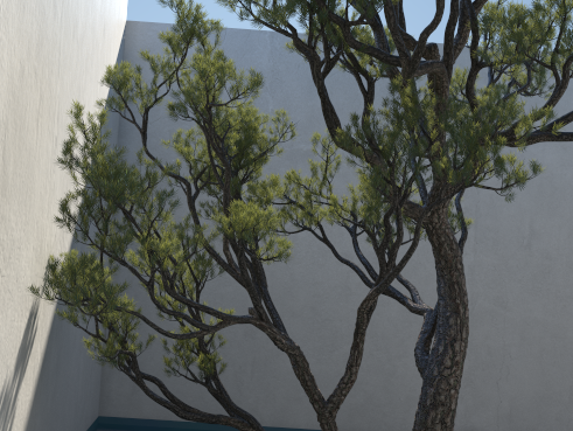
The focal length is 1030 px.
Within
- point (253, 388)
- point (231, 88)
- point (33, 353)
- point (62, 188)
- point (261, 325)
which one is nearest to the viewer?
point (231, 88)

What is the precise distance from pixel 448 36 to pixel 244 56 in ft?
11.8

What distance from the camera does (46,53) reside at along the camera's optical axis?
407cm

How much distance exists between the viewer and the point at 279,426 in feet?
23.3

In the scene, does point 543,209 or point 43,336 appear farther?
point 543,209

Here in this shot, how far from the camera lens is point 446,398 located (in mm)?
4163

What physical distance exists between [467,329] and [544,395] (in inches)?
127

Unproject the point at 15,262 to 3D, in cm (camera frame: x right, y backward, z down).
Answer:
(-98, -369, 17)

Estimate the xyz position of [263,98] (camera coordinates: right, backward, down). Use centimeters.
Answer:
(-17, -725, -81)

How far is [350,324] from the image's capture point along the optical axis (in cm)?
720

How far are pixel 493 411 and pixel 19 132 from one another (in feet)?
15.2

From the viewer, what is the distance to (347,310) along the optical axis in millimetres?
7200

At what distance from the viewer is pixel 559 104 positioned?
740 centimetres

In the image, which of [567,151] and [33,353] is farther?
[567,151]

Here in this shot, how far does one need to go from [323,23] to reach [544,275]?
13.6ft

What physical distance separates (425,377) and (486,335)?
3.14 metres

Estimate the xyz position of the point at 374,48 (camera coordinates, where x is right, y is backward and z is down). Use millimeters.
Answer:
(309, -3707, -591)

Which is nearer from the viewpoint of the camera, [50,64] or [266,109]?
[50,64]

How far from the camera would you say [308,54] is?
412 centimetres

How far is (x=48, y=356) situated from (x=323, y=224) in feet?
9.83

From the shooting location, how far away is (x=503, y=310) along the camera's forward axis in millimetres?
7283

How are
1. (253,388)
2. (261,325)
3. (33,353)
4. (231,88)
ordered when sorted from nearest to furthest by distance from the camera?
(231,88)
(261,325)
(33,353)
(253,388)

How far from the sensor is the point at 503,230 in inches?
288
